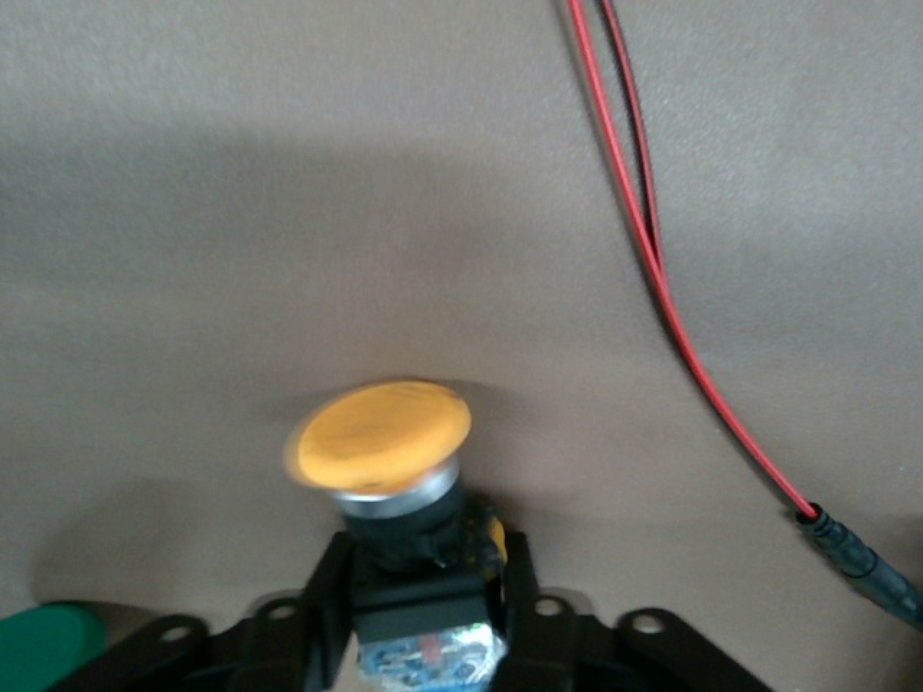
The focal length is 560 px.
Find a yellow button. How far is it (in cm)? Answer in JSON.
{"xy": [369, 443], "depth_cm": 12.4}
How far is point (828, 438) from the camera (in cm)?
15.0
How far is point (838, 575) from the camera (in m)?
0.165
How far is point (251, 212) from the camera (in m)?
0.128
